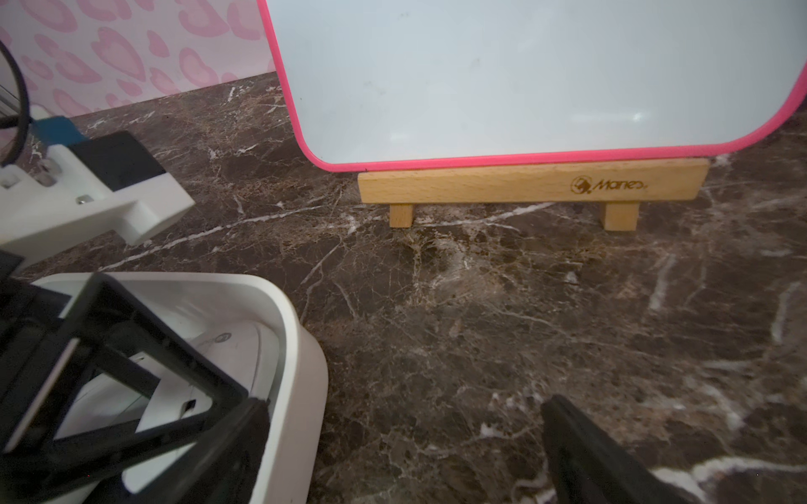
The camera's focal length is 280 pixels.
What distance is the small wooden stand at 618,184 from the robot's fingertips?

The small wooden stand at 618,184 is 159 millimetres away.

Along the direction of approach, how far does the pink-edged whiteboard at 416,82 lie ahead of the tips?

Around 132 millimetres forward.

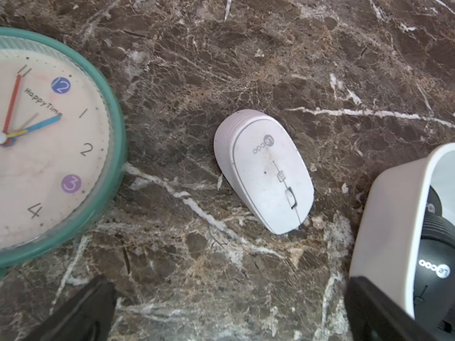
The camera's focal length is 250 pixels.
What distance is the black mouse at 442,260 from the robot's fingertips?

The black mouse at 442,260 is 168 millimetres away.

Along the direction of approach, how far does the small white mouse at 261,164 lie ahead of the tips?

Around 95 millimetres forward.

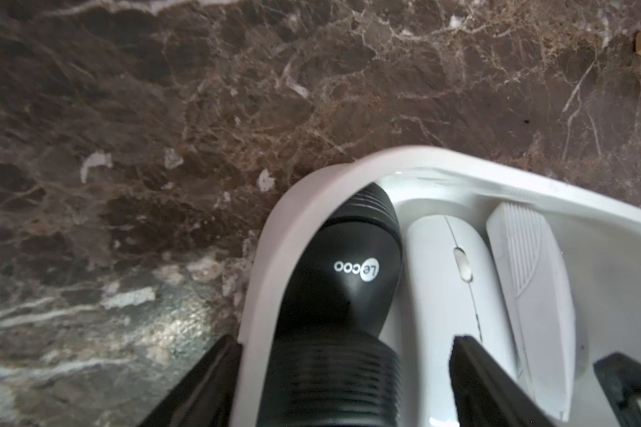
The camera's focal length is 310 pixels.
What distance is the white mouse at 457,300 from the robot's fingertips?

The white mouse at 457,300 is 65 millimetres away.

